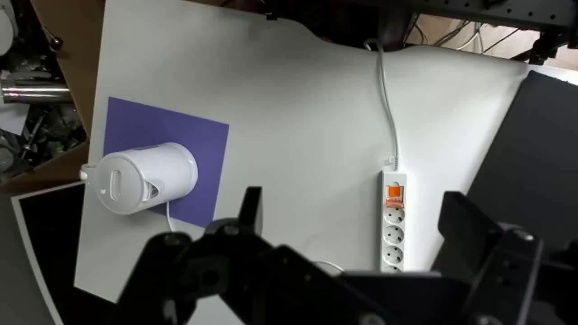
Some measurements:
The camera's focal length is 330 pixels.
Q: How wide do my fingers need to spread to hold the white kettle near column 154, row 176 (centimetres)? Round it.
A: Approximately 12 cm
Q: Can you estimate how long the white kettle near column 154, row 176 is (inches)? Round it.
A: Approximately 8 in
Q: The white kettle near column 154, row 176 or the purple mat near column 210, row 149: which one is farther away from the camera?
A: The purple mat
